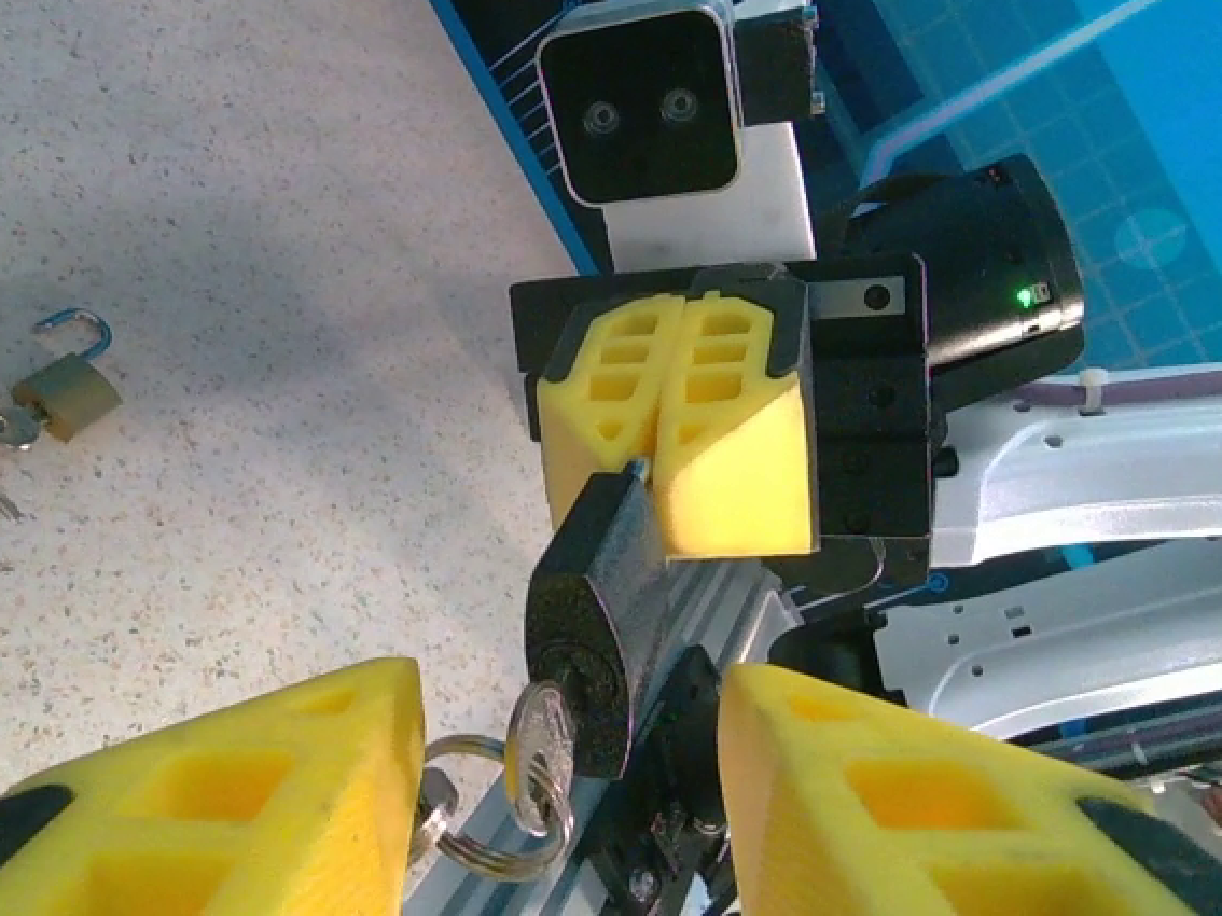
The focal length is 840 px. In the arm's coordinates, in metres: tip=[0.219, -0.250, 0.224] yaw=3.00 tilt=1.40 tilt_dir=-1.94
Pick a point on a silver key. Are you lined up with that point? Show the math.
Silver key: at (542, 720)
Going straight down, the gripper lands at: (504, 729)
Gap right in the image ≈ 0.006 m
Gap up in the image ≈ 0.003 m
Image right, in the arm's axes = (cos(yaw), sin(yaw)) = (cos(3.00), sin(3.00)) = (-0.990, 0.141)
Image up, in the arm's axes = (-sin(yaw), cos(yaw)) = (-0.141, -0.990)
Move = gap right · image right + gap up · image up = 0.006 · (-0.990, 0.141) + 0.003 · (-0.141, -0.990) = (-0.006, -0.002) m
Target = tip + move = (0.219, -0.250) + (-0.006, -0.002) = (0.213, -0.252) m
Length of the move = √((-0.006)² + (-0.002)²) = 0.006 m
Lined up (within 0.02 m)? 0.006 < 0.02, so yes
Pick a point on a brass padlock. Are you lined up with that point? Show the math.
Brass padlock: at (67, 393)
Going straight down, the gripper lands at: (504, 729)
Gap right in the image ≈ -0.025 m
Gap up in the image ≈ 0.160 m
Image right, in the arm's axes = (cos(yaw), sin(yaw)) = (cos(3.00), sin(3.00)) = (-0.990, 0.141)
Image up, in the arm's axes = (-sin(yaw), cos(yaw)) = (-0.141, -0.990)
Move = gap right · image right + gap up · image up = -0.025 · (-0.990, 0.141) + 0.160 · (-0.141, -0.990) = (0.002, -0.162) m
Target = tip + move = (0.219, -0.250) + (0.002, -0.162) = (0.221, -0.412) m
Length of the move = √(0.002² + (-0.162)²) = 0.162 m
Lined up (within 0.02 m)? 0.162 ≥ 0.02, so no
